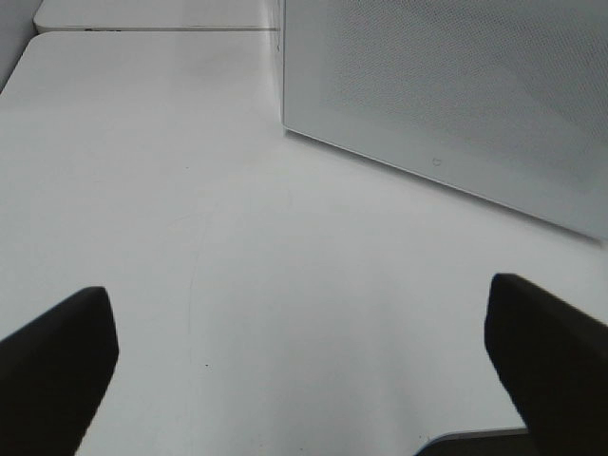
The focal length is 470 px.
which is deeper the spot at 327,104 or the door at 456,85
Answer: The spot at 327,104
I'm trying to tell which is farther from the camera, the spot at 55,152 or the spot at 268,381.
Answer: The spot at 55,152
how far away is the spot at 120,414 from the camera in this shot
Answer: 341 millimeters
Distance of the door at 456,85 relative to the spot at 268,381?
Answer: 281 millimeters
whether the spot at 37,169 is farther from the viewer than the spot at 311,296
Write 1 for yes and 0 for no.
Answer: 1
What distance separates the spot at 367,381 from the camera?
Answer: 362 millimeters
